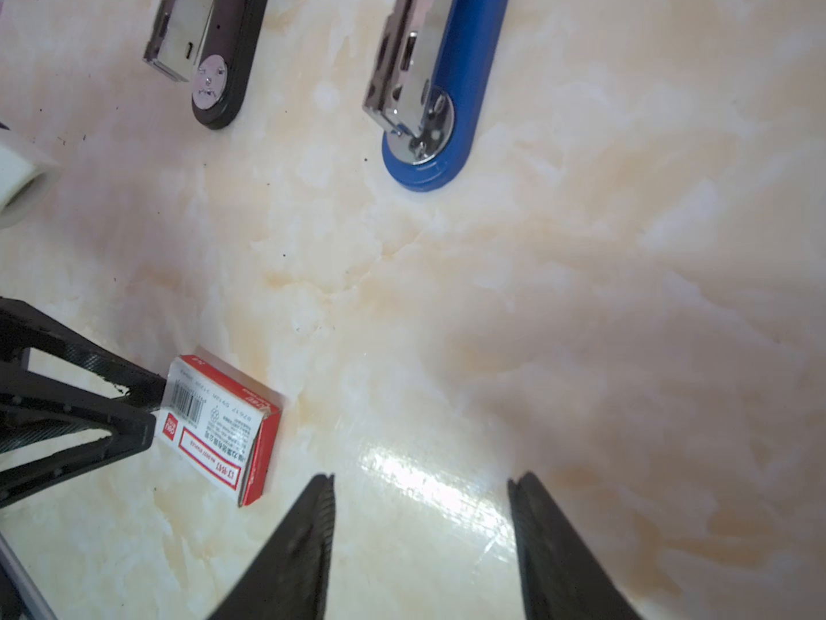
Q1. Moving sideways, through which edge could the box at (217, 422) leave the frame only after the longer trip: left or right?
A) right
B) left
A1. A

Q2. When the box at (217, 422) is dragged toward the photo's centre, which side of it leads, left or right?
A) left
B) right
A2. B

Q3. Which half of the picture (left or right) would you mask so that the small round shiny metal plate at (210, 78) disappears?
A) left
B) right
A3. A

